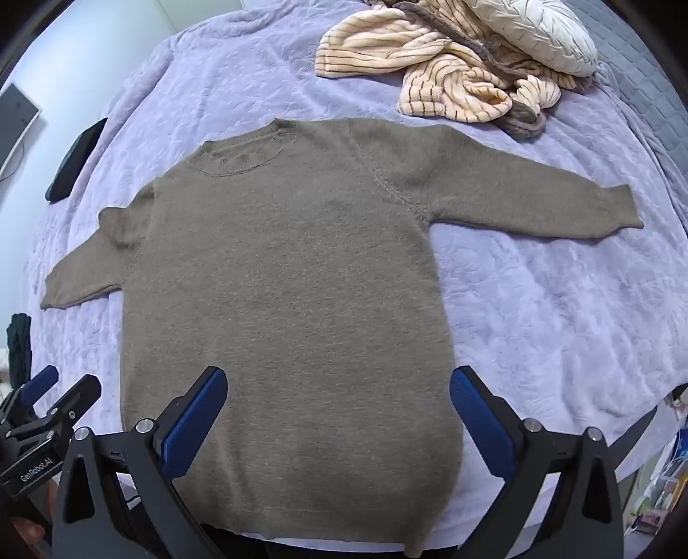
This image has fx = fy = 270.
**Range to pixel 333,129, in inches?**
12.7 in

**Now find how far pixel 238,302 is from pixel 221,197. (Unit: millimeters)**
158 mm

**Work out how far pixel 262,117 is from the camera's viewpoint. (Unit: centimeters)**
36.4 cm

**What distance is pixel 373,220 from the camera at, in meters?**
0.277 m

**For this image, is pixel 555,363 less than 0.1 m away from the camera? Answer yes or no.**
no

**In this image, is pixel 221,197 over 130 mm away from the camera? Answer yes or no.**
yes

